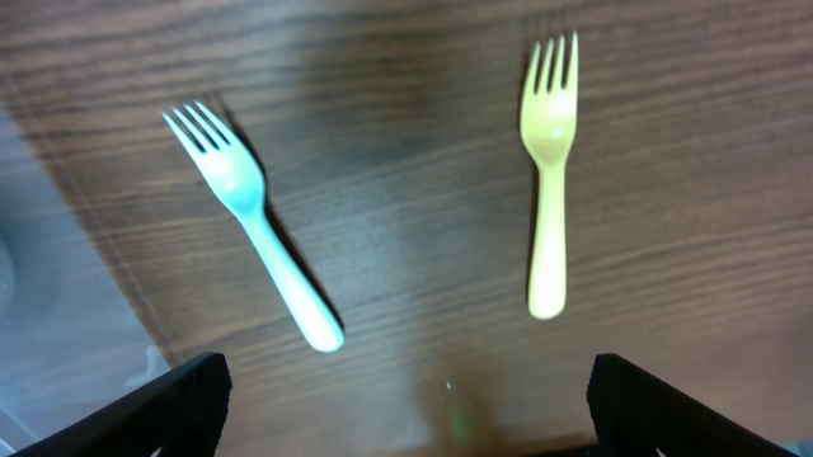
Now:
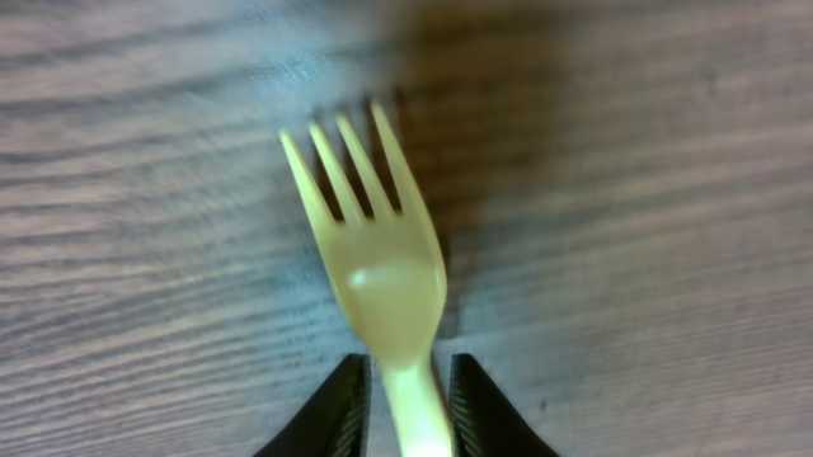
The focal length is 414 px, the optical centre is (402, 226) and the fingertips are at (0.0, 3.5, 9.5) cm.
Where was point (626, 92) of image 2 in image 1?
[668, 31]
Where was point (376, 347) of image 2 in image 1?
[544, 157]
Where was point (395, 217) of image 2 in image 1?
[561, 90]
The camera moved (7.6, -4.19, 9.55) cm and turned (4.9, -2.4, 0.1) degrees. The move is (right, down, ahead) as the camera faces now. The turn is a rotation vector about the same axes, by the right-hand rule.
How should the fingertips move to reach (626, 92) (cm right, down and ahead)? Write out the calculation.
Same point in image 1: (668, 31)
Lens distortion: too large to triangulate
Depth ~ 7.7 cm
Right of the camera = (x - centre x) * depth / focal length = (626 - 402) * 7.7 / 414 = 4.2 cm
Down from the camera = (y - centre y) * depth / focal length = (92 - 226) * 7.7 / 414 = -2.5 cm
From the fingertips = (right, down, depth) - fingertips = (4.2, -2.5, 7.7) - (0.0, 3.5, 9.5) = (4.2, -6.0, -1.8) cm
Between the fingers? no
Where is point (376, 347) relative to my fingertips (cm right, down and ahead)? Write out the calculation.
Same point in image 1: (544, 157)
Lens distortion: small
Corrected for the turn = (544, 157) rotated by (-4.9, 2.4, -0.1) degrees = (562, 192)
Shift in x = 562 - 376 = 186 px
Pixels from centre = 562 - 402 = 160 px
Depth = (focal length * move right - pixels from centre * move ahead) / shift = (414 * 7.6 - 160 * 9.55) / 186 = (3146.4 - 1528) / 186 = 1618.4 / 186 = 8.7 cm
Right of the camera = (x - centre x) * depth / focal length = (376 - 402) * 8.7 / 414 = -0.5 cm
Down from the camera = (y - centre y) * depth / focal length = (347 - 226) * 8.7 / 414 = 2.5 cm
From the fingertips = (right, down, depth) - fingertips = (-0.5, 2.5, 8.7) - (0.0, 3.5, 9.5) = (-0.5, -1.0, -0.8) cm
Between the fingers? maybe
